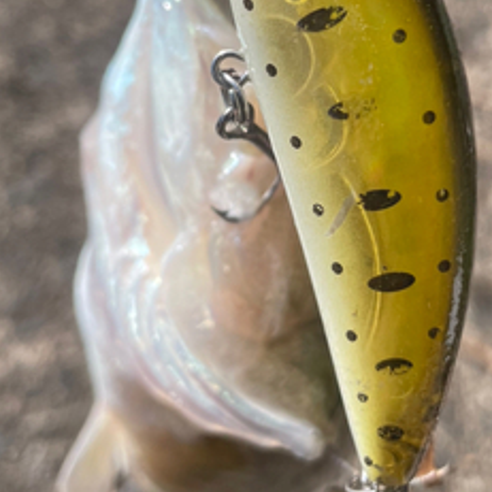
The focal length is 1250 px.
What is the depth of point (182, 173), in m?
0.162
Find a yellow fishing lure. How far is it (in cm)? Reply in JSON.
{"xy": [356, 118], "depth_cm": 11.7}
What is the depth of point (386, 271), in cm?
12.0
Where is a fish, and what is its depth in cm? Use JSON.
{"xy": [190, 297], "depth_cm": 16.1}
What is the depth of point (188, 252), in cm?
16.2
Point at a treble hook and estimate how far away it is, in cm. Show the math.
Location: (239, 124)
Opposite edges: (226, 50), (256, 214)
Span in pixels = √((256 − 226)² + (214 − 50)²) = 167 px
Actual span ≈ 1.7 cm
Depth = focal length × actual span / span in pixels = 1250 × 1.7 / 167 = 12.7 cm
